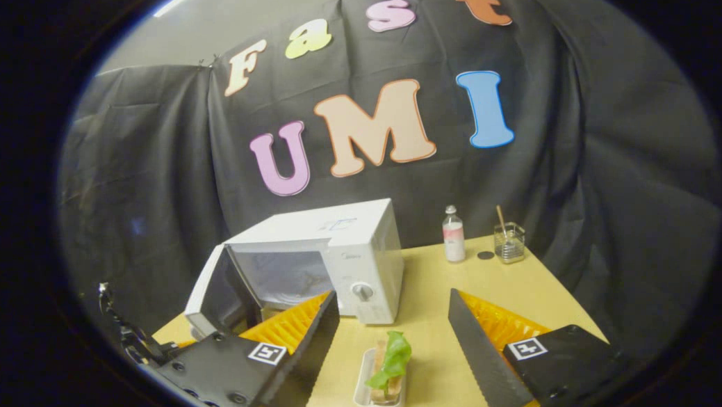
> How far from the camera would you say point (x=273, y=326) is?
9.7 centimeters
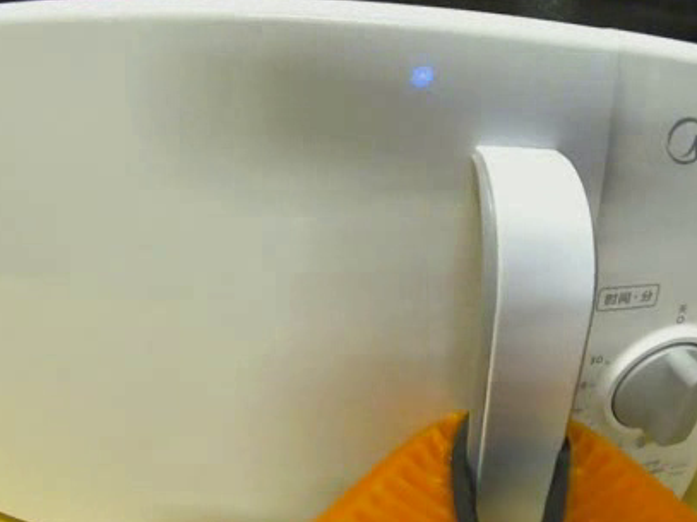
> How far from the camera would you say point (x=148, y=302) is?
13.8 centimeters
